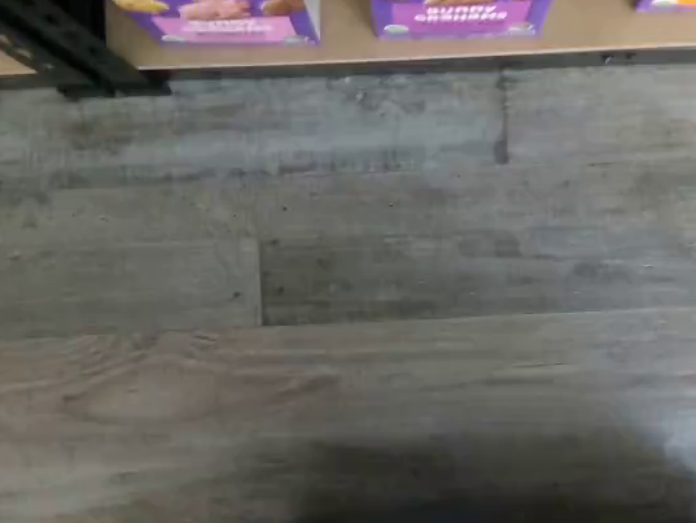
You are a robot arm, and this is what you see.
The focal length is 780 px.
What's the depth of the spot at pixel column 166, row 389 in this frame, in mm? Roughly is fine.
751 mm
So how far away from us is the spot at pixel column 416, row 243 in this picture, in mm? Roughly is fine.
735 mm
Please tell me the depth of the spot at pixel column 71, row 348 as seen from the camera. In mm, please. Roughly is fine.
762 mm
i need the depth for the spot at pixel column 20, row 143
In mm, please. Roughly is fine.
780 mm
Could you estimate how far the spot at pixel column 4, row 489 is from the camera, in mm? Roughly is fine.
759 mm
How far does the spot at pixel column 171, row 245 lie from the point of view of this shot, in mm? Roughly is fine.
759 mm
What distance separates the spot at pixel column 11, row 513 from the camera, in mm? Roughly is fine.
756 mm
